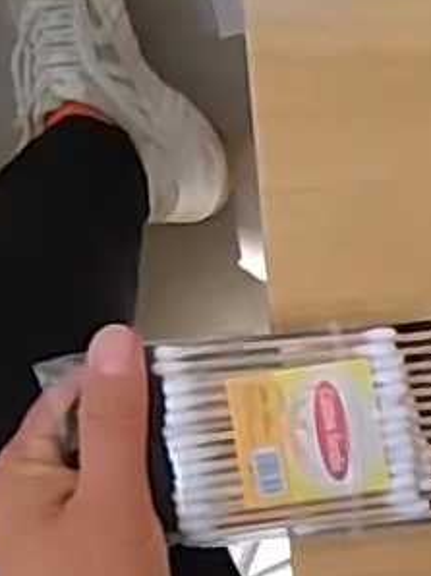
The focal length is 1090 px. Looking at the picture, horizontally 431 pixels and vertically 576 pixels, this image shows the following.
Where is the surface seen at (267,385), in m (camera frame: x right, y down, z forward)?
(0.015, 0.029, 0.323)

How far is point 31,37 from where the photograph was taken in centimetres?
81.1

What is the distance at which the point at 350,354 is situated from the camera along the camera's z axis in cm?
32.8

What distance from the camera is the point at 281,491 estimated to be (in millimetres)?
322

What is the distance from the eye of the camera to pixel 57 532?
0.306 m

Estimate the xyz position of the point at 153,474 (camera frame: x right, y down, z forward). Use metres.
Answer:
(-0.018, 0.055, 0.320)

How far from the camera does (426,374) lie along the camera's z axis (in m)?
0.335

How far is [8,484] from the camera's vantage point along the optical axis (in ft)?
1.046

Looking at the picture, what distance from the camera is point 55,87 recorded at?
77.8cm

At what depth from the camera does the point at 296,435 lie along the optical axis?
32.3 centimetres

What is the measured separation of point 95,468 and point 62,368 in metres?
0.036

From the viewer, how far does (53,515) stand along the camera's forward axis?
1.014ft

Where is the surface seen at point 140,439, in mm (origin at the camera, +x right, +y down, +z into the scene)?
(-22, 45, 318)
